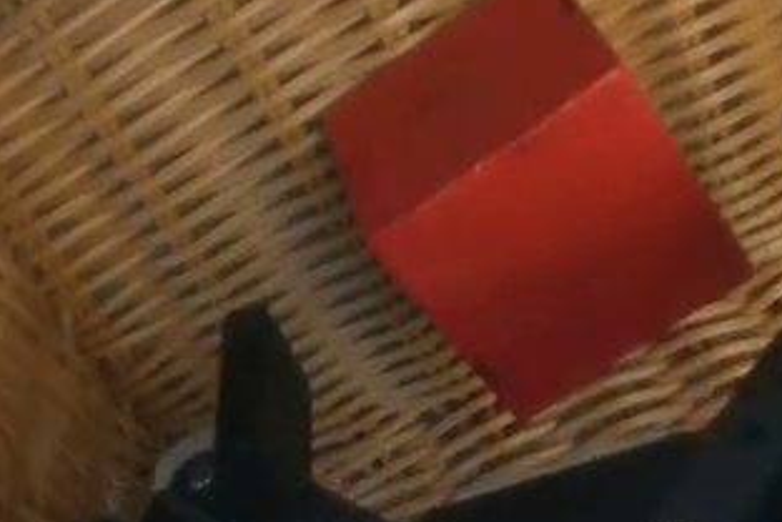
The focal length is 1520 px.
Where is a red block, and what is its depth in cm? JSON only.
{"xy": [525, 194], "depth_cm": 24.7}
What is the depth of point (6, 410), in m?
0.291
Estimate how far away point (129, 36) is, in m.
0.274
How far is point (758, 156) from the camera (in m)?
0.309
